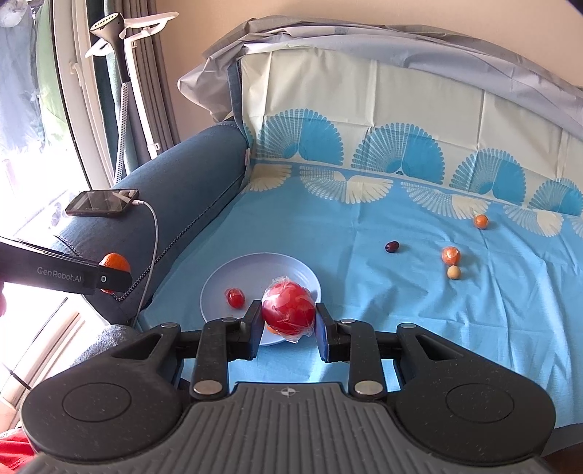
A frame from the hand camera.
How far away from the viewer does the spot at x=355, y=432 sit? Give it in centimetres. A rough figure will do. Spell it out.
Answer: Four centimetres.
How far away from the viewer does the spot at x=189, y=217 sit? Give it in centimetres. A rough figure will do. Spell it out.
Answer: Fifty-eight centimetres.
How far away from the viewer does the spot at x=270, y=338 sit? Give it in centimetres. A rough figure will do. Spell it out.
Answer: Thirty-nine centimetres.
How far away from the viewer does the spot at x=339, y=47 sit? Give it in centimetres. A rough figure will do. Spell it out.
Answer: Fifty-nine centimetres.
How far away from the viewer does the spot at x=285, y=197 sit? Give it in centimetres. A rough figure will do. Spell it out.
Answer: Seventy-two centimetres.
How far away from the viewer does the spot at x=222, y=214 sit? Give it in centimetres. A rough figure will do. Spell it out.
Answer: Sixty-eight centimetres.
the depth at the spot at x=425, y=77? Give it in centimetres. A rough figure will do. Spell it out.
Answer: Fifty-seven centimetres.
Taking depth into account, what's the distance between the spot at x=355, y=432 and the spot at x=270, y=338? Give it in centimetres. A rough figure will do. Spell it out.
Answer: Thirty-six centimetres.
